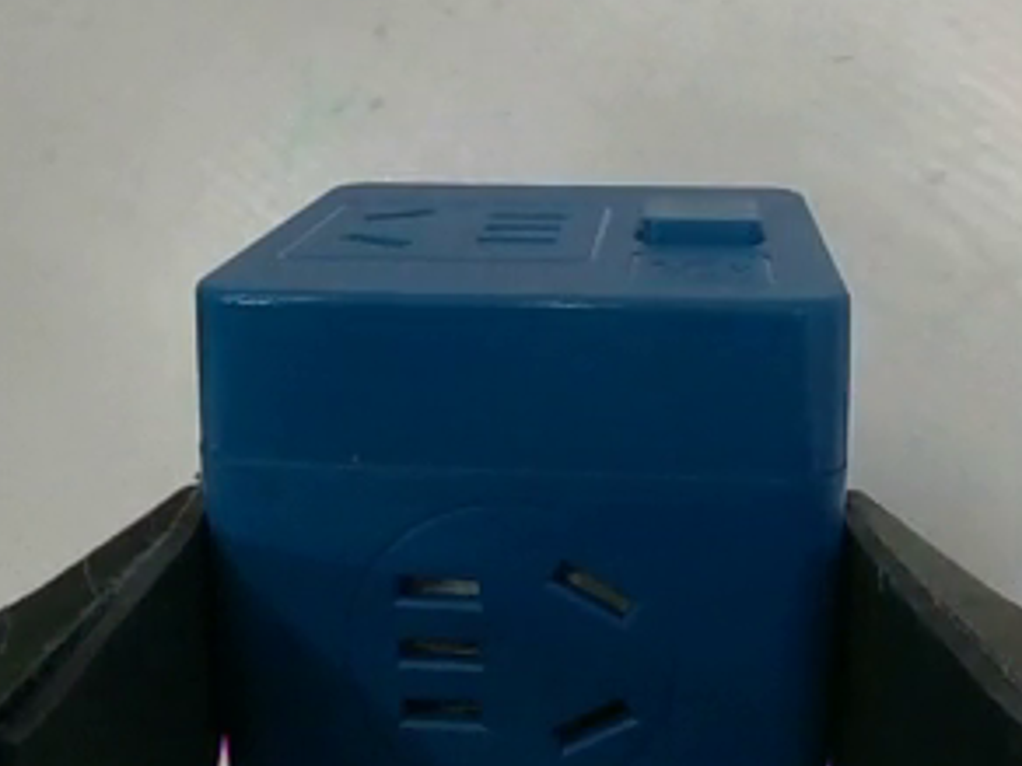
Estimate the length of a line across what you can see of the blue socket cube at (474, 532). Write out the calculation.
Physical span ≈ 5.7 cm
Edges: (212, 530), (838, 537)
Apparent span = √((838 - 212)² + (537 - 530)²) = 626 px
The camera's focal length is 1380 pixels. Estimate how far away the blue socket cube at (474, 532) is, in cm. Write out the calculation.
Depth = focal length · physical span / apparent span = 1380 · 5.7 / 626 = 12.6 cm
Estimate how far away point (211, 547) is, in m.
0.130
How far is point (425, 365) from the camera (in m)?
0.119
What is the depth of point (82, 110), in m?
0.318
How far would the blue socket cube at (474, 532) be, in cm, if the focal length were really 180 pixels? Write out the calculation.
Depth = focal length · physical span / apparent span = 180 · 5.7 / 626 = 1.6 cm
